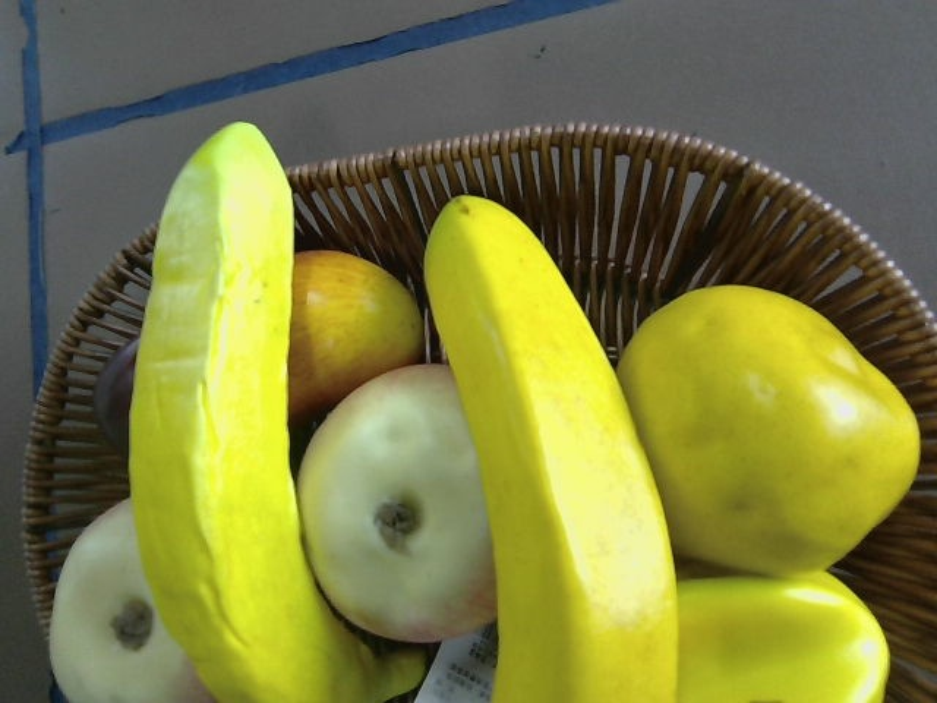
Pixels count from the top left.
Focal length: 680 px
Q: Hit the plump yellow fruit at (x=782, y=443) sideways toward the farthest side edge of the frame. Which way is that, right or left?
A: left
Q: In image coordinates where x increases rightward, what sign, negative or positive, does the horizontal displacement from the plump yellow fruit at (x=782, y=443) to the banana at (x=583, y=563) have?
A: negative
